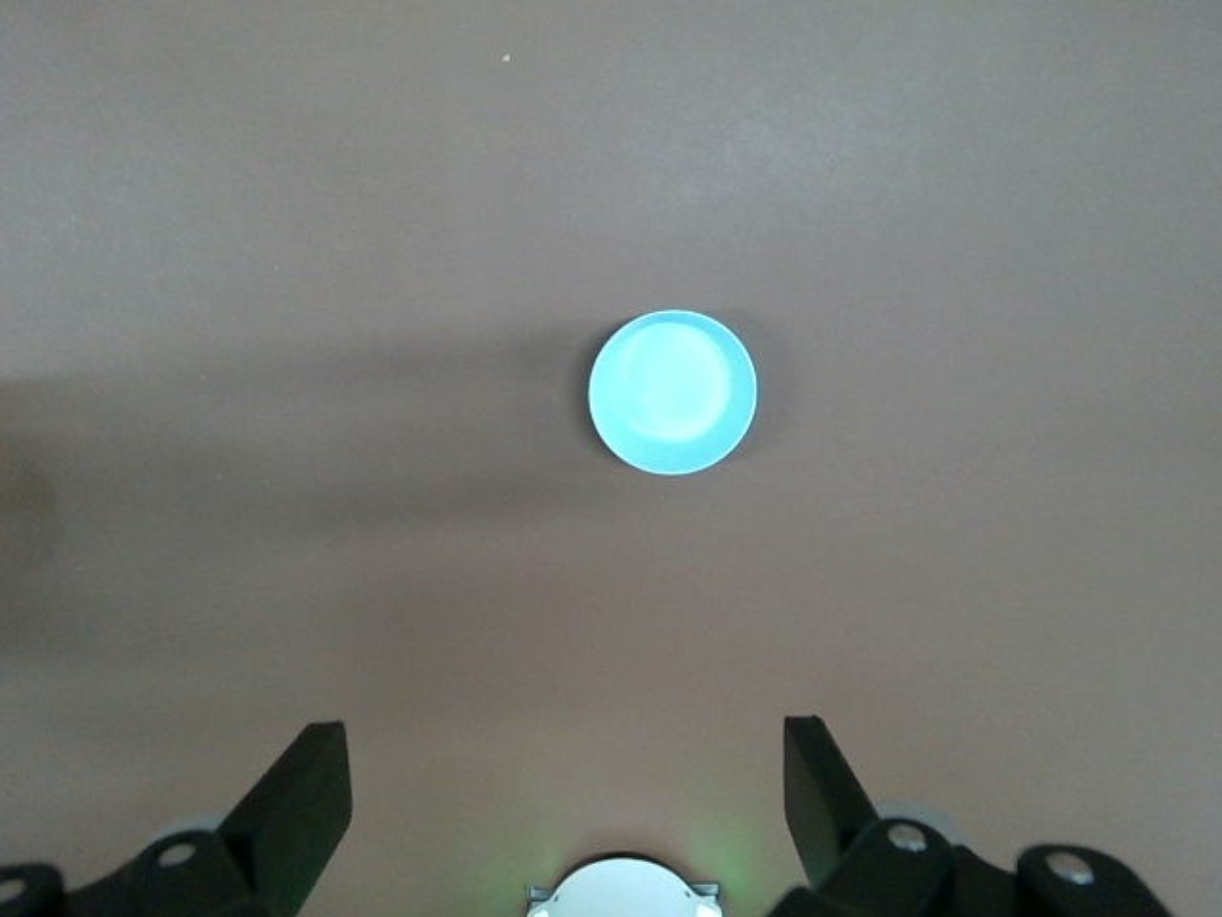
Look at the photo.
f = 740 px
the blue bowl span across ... 122 mm.
